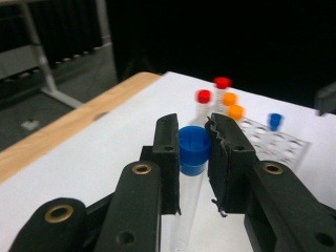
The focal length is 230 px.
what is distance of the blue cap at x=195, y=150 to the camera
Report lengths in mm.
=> 92 mm
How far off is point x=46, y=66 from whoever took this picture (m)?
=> 1.622 m
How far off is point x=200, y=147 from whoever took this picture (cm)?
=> 9.4 cm
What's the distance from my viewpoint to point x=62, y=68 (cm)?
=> 218.7 cm
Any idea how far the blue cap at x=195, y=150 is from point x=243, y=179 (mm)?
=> 23 mm
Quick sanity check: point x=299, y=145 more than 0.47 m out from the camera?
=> no
